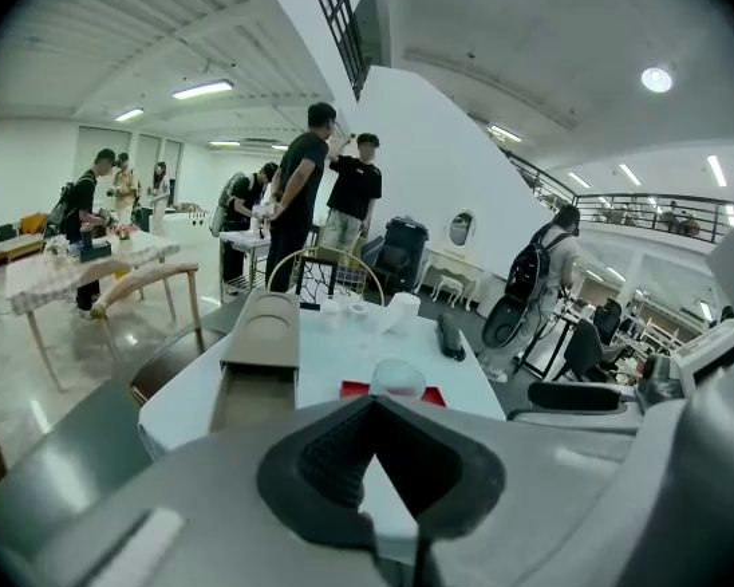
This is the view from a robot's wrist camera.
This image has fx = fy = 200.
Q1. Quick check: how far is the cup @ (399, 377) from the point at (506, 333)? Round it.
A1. about 5 ft

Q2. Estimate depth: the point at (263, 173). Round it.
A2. about 6 ft

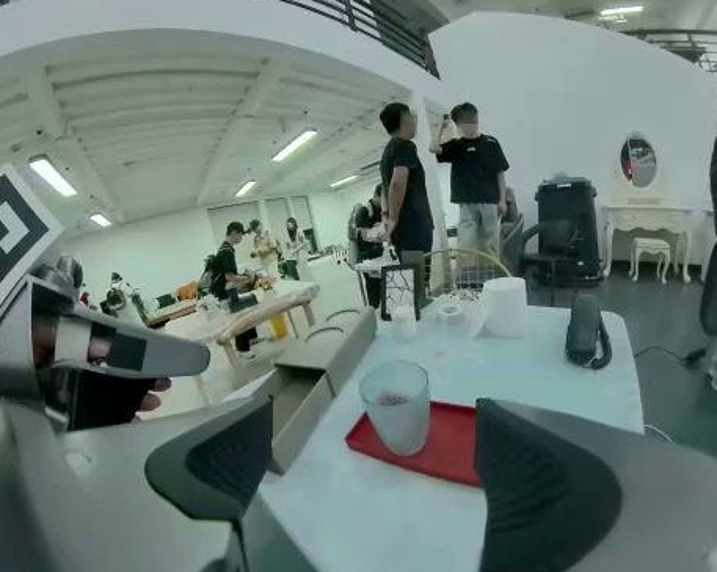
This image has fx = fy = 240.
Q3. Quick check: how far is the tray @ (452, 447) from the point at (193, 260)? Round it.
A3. about 21 ft

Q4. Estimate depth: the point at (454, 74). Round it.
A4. about 8 ft

